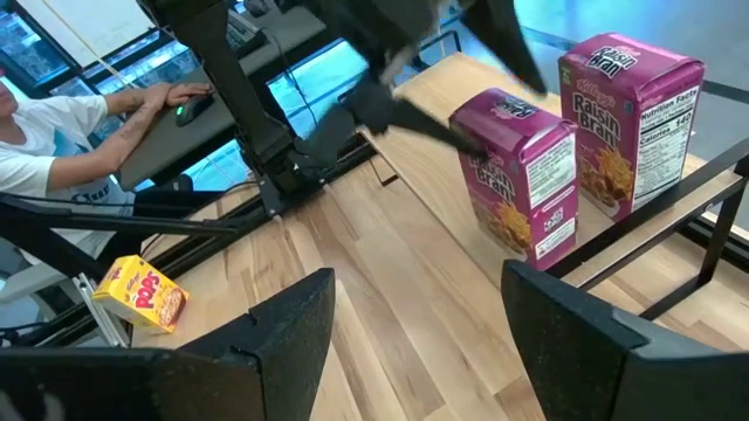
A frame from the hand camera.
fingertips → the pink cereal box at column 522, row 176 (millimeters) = 138
